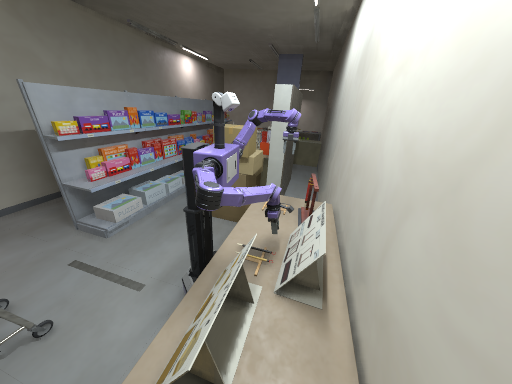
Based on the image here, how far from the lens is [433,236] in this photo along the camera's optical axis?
368 mm

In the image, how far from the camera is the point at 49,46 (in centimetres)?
257.1

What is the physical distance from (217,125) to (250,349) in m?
1.000

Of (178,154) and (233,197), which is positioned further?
(178,154)

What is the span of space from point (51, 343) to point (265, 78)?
7.712 metres

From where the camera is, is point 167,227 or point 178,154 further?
point 178,154

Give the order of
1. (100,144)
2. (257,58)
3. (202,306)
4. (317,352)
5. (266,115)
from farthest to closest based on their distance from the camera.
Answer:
1. (257,58)
2. (100,144)
3. (266,115)
4. (202,306)
5. (317,352)

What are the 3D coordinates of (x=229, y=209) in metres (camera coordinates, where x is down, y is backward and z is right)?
(0.238, -2.569, -0.361)

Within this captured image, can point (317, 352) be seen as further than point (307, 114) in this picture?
No

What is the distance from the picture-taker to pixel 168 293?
1.589 metres

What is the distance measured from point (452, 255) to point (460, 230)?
0.145 ft

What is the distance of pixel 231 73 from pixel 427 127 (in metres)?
7.983

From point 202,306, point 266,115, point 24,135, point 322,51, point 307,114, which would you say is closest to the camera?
point 202,306

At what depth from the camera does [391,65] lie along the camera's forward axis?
0.777m

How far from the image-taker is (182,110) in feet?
11.538

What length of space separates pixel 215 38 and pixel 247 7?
5.265ft

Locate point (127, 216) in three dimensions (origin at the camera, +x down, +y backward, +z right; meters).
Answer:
(0.305, -2.352, -1.600)

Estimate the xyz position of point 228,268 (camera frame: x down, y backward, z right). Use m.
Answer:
(0.300, -0.740, -0.108)

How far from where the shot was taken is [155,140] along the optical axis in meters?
3.028

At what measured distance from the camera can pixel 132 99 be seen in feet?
8.617

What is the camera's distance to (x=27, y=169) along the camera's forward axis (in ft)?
8.436

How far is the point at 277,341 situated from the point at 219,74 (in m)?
7.960

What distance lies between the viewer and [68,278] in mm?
1661
